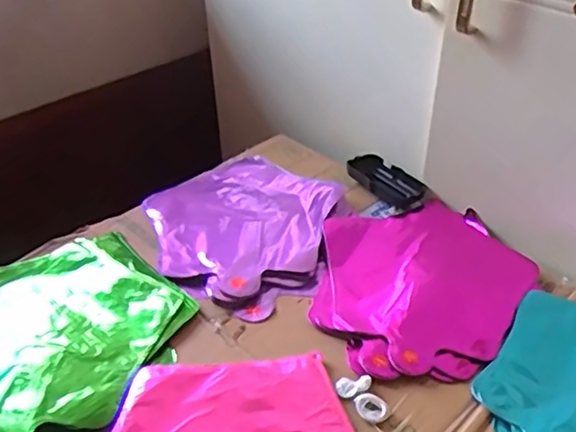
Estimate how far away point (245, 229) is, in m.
0.716
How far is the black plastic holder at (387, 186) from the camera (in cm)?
79.1
